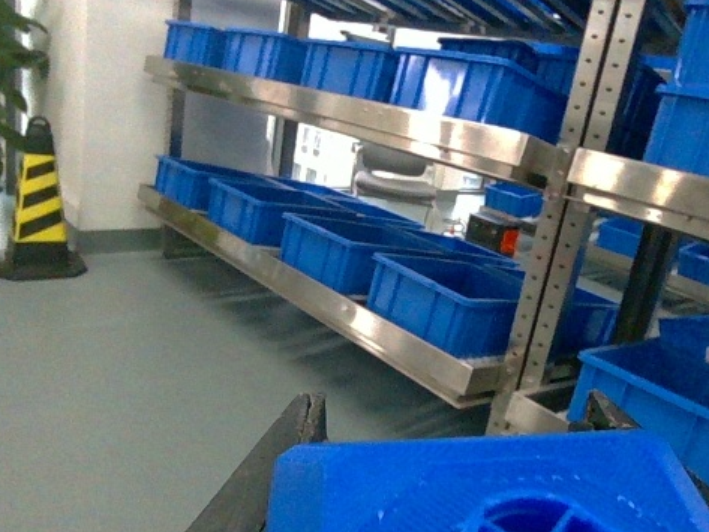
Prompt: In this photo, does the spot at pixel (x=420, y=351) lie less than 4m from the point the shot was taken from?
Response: Yes

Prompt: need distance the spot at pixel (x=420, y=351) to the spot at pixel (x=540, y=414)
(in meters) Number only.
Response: 0.36

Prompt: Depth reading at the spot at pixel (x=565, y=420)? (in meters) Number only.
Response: 1.23

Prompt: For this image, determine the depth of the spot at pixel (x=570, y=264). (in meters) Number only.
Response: 1.36

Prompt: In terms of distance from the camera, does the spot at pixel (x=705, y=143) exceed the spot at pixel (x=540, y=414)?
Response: No

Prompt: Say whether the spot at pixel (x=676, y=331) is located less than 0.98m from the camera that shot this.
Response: No

